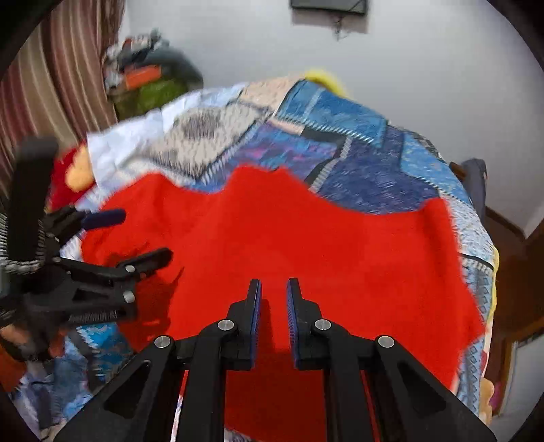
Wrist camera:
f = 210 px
Tell me the distance from the viewpoint to the white wall at (408,85). (Unit: mm) Answer in a sentence.
Answer:
Measured from the camera, the white wall at (408,85) is 769 millimetres away.
What is the depth value of point (215,86)? (Unit: mm) Answer in a sentence.
Answer:
Judging by eye, point (215,86) is 1241 millimetres from the camera.
Measure the straight-line distance from point (163,191) to the white wall at (408,85). (Unit: mm) Answer in a sentence.
Answer:
Measured point to point, point (163,191) and the white wall at (408,85) are 1273 millimetres apart.
What's the distance from my viewpoint to point (177,86)? (Unit: mm) Answer in a sentence.
Answer:
Point (177,86) appears at a camera distance of 1177 millimetres.
Is point (107,272) farther from the camera than point (305,356), or is it the other way around? Answer in a sentence.
Answer:
Comparing how far point (107,272) and point (305,356) are from the camera, the farther is point (107,272).
Camera distance of point (409,138)? (Unit: mm) Answer in a sentence.
Answer:
In camera coordinates, point (409,138) has a depth of 390 millimetres.
What distance separates point (223,346) from the camera? (Unit: mm) Answer in a sentence.
Answer:
Point (223,346) has a depth from the camera of 67 millimetres.
More than 460 millimetres between the camera and point (163,191)? Yes or no?
Answer:
No
